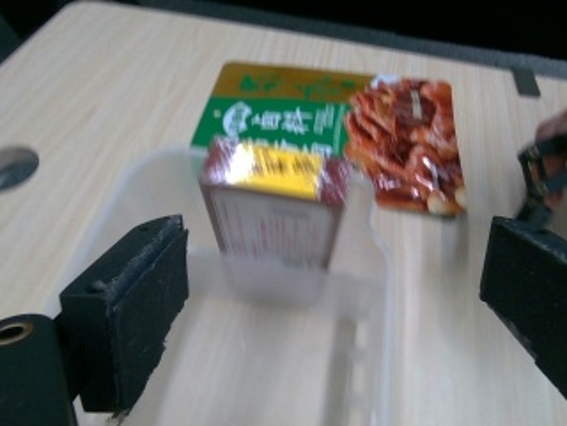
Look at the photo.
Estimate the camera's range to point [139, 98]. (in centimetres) 36.5 cm.
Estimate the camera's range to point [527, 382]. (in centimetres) 22.6 cm.
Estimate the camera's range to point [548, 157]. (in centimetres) 21.5 cm.
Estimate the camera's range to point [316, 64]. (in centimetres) 39.9 cm.
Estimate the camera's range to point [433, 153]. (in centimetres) 32.0 cm.
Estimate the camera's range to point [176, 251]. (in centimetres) 8.8 cm.
